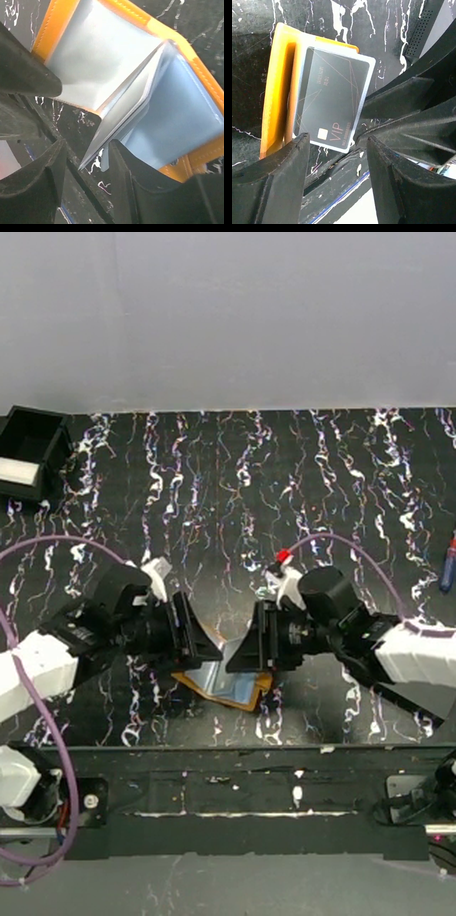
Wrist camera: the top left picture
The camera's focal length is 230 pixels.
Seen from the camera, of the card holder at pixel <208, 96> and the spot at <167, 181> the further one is the card holder at pixel <208, 96>.
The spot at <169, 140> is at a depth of 155 millimetres.
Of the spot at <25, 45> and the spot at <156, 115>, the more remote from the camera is the spot at <25, 45>.
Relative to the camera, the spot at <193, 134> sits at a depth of 146 millimetres.
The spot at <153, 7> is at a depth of 165 millimetres.
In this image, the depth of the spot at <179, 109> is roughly 147 millimetres.
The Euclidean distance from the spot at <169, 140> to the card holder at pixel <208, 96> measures 37 millimetres.
